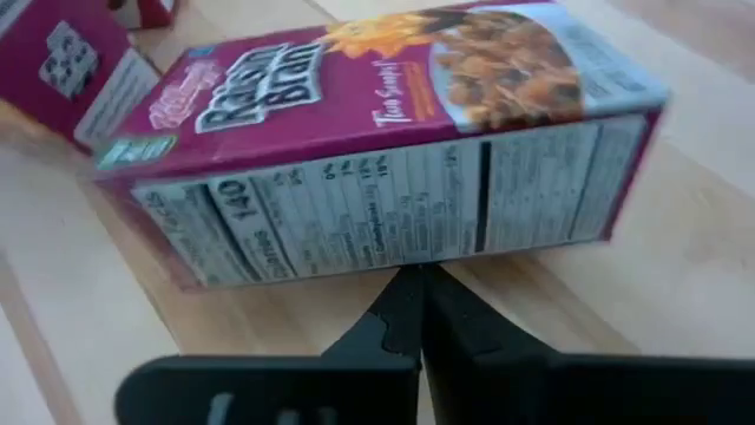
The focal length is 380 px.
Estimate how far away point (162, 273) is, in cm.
13.6
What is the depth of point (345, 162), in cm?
7.7
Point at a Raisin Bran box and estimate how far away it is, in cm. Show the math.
Pixel: (422, 136)
Edge pixels: (98, 178), (662, 105)
Size in the image = sqrt((662 - 98)^2 + (178 - 105)^2) = 569 px
Actual size ≈ 11.3 cm
Distance from the camera = focal length * actual size / size in the image = 380 * 11.3 / 569 = 7.5 cm
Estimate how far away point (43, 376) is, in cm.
12.4
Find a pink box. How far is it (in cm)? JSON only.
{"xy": [77, 76], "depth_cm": 11.8}
